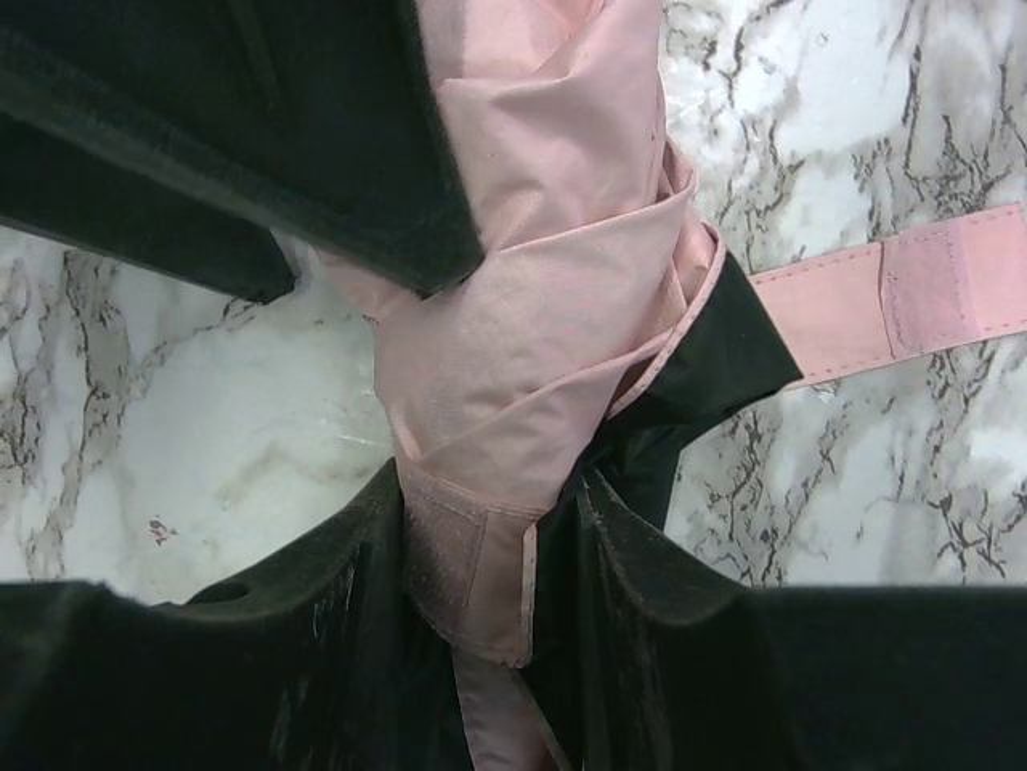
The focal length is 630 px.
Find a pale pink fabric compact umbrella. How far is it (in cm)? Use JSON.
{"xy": [501, 370], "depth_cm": 10.6}
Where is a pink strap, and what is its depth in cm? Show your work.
Pixel: (928, 289)
Endpoints: (887, 240), (916, 355)
Size in pixels = √((916 − 887)² + (355 − 240)²) = 119 px
Real size ≈ 2.9 cm
Distance = focal length × real size ÷ size in pixels = 630 × 2.9 ÷ 119 = 15.4 cm
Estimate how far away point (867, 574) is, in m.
0.161
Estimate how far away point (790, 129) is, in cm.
14.8
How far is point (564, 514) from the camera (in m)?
0.113
